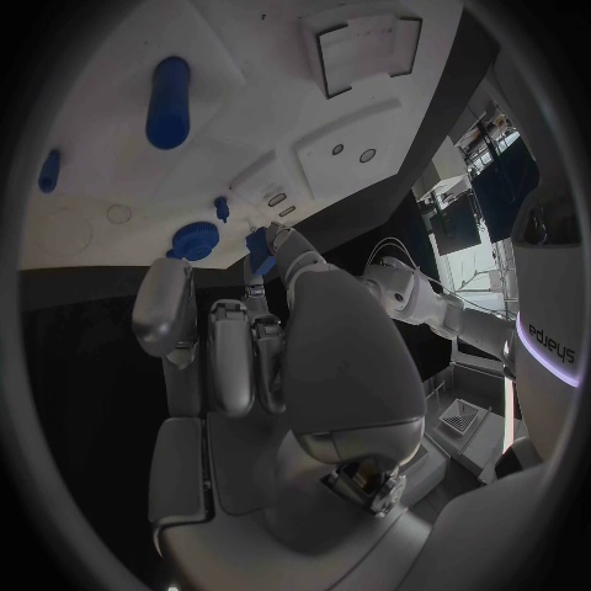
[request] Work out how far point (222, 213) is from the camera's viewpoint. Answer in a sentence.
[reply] I'd say 6.1 in.
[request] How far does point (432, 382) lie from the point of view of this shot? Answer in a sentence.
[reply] It's 85.1 in away.
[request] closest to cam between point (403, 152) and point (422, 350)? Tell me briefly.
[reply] Point (403, 152), it seems.
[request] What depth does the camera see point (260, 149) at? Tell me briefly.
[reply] Close to 4.7 in.
